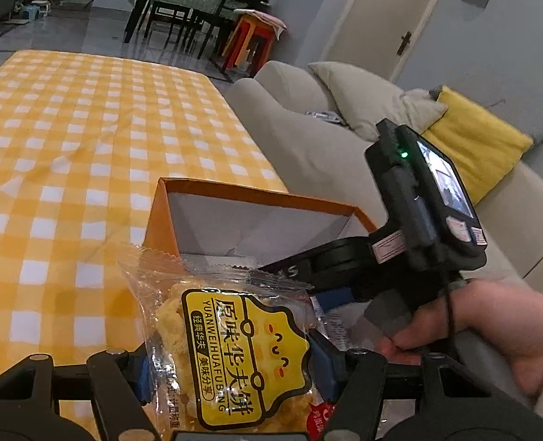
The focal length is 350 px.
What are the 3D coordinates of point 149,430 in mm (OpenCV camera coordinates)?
(-25, 43, 59)

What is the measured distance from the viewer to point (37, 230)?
0.296 m

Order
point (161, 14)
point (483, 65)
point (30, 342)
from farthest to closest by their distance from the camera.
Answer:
point (161, 14) > point (483, 65) > point (30, 342)

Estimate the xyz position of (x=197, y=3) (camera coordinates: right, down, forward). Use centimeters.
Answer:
(-60.1, -192.8, 259.2)

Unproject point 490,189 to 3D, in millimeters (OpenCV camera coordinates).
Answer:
(727, -117, 986)

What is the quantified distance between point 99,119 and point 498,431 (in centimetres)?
62.0

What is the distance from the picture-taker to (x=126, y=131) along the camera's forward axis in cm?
52.0

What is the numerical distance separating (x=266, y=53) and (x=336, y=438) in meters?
2.903

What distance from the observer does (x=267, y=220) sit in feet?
1.065

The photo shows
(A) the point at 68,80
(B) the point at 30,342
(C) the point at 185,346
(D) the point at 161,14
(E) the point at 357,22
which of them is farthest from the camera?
(D) the point at 161,14

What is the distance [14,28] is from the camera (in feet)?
7.206

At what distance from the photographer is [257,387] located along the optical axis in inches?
4.67

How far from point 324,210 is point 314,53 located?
8.074ft

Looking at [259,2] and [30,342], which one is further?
[259,2]

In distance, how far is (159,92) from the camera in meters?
0.717

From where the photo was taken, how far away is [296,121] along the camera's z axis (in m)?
0.984

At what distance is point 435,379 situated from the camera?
8.1 cm

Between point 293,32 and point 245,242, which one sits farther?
point 293,32

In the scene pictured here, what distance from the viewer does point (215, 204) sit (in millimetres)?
289

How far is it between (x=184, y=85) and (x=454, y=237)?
78.8cm

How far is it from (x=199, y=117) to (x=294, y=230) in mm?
434

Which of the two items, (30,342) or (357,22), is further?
(357,22)

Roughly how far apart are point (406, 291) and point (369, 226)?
11.2 centimetres
